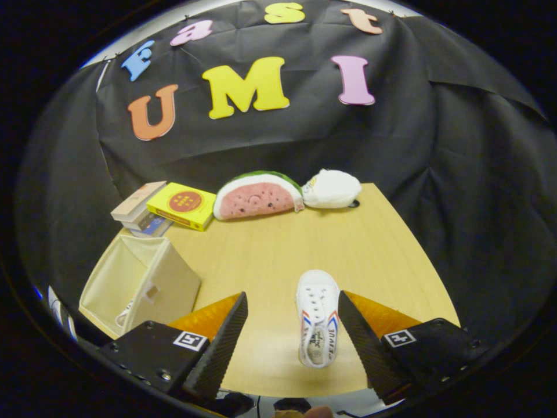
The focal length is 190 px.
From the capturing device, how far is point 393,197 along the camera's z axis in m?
0.854

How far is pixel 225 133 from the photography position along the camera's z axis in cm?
74.2

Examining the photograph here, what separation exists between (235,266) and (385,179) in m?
0.809

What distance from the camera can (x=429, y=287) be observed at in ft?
0.863

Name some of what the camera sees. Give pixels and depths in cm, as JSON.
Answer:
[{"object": "wooden table", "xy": [290, 249], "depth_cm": 45.9}, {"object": "yellow box", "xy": [183, 204], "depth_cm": 61.5}, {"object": "white plush", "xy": [332, 188], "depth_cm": 54.0}, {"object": "watermelon-slice plush", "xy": [257, 196], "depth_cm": 57.4}]

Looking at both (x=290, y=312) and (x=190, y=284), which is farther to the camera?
(x=190, y=284)

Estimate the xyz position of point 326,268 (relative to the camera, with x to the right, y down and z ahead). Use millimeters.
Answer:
(105, 151, 385)

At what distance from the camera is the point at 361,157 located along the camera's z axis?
2.517 ft

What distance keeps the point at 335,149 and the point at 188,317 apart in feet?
2.728

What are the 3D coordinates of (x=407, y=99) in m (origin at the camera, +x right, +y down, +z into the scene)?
(0.576, -0.598, 0.557)

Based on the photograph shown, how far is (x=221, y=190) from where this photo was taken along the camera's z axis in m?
0.584

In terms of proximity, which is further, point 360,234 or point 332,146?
point 332,146

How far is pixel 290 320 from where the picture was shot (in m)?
0.285

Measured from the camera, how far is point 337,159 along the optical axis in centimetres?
78.4

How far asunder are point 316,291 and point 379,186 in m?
0.759

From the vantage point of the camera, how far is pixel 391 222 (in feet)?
1.579

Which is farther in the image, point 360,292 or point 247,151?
point 247,151

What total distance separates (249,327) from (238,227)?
1.201ft
